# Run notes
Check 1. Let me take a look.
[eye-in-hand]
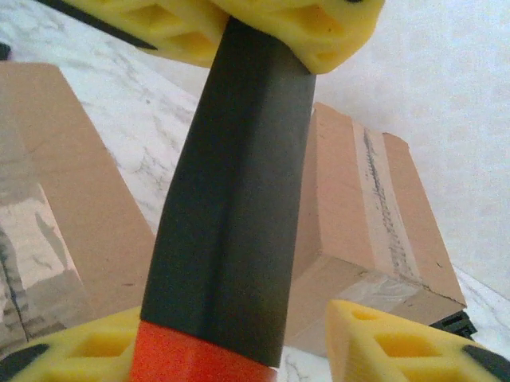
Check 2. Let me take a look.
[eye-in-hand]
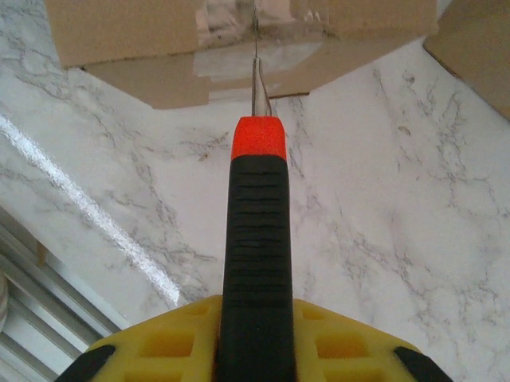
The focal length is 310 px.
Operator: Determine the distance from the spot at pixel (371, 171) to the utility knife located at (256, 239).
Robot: 25.3 centimeters
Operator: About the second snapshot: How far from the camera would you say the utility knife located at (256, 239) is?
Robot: 6.9 centimeters
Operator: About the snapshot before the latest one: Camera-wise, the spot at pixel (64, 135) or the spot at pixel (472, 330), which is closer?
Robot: the spot at pixel (64, 135)
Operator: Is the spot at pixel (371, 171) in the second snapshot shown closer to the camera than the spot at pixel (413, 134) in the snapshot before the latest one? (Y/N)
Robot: Y
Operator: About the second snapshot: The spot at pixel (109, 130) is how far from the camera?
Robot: 25.6 centimeters
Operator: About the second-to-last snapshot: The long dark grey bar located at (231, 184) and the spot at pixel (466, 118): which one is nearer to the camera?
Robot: the long dark grey bar located at (231, 184)
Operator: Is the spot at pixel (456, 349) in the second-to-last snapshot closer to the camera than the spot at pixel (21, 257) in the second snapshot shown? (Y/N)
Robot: Y
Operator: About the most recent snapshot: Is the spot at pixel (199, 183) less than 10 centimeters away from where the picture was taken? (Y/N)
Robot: N
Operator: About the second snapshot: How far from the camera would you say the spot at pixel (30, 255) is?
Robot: 26.3 centimeters
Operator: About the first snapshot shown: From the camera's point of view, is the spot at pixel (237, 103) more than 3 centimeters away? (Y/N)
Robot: Y
